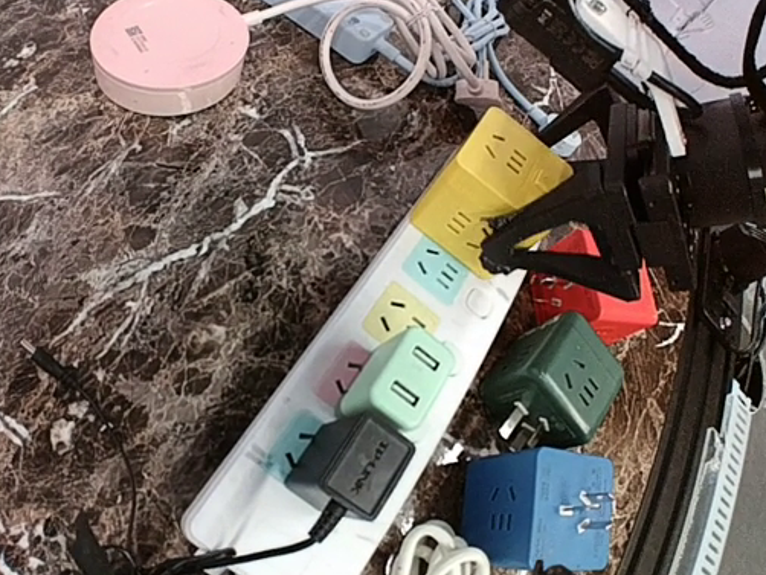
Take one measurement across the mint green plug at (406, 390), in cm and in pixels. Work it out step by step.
Physical span ~ 3.3 cm
Edge pixels: (366, 361), (432, 408)
Apparent span = sqrt((432 - 366)**2 + (408 - 361)**2) = 81 px
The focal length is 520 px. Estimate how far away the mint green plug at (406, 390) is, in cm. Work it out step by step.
Depth = focal length * physical span / apparent span = 520 * 3.3 / 81 = 21.2 cm
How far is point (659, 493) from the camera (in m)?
0.32
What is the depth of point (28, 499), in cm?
21.2
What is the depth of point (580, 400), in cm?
24.8
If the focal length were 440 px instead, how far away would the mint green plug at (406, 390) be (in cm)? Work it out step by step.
Depth = focal length * physical span / apparent span = 440 * 3.3 / 81 = 17.9 cm
